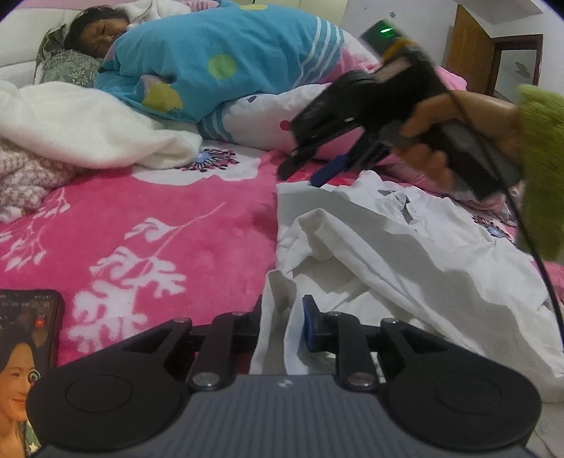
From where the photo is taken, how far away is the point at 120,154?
0.28 meters

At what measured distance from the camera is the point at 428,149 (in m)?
0.17

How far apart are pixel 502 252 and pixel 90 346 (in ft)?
1.66

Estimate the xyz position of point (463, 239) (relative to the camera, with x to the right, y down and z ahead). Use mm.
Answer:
(280, -4, 339)

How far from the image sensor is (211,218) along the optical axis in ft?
0.83

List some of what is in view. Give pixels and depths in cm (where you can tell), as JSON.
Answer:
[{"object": "wooden door", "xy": [472, 49]}, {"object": "pillow", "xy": [67, 67]}, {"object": "sleeping person", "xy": [211, 67], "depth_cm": 36.9}, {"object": "phone", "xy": [28, 323]}, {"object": "pink floral blanket", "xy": [148, 225], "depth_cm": 21.2}]

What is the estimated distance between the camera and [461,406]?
4.4 cm

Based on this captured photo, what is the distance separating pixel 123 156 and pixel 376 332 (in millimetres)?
348

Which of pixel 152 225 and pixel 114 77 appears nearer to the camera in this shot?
pixel 152 225

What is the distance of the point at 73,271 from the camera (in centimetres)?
14.2

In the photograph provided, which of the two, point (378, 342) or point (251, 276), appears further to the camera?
point (251, 276)

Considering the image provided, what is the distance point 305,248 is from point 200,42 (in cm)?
41.8

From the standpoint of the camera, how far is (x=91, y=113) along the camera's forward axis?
0.905ft

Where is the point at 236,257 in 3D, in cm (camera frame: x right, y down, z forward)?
(-3.8, 1.3, 20.8)

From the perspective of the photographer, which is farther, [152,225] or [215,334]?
[152,225]

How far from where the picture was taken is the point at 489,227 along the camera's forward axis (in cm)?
45.3

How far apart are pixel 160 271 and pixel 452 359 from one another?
0.18m

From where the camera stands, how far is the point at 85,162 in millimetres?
251
